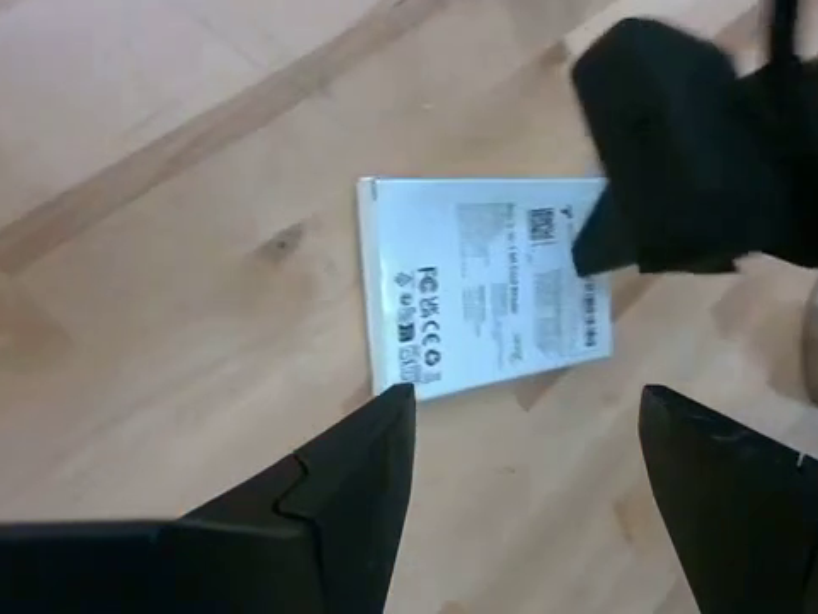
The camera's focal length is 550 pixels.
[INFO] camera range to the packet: 223 millimetres.
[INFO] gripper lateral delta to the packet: Left 9 millimetres.
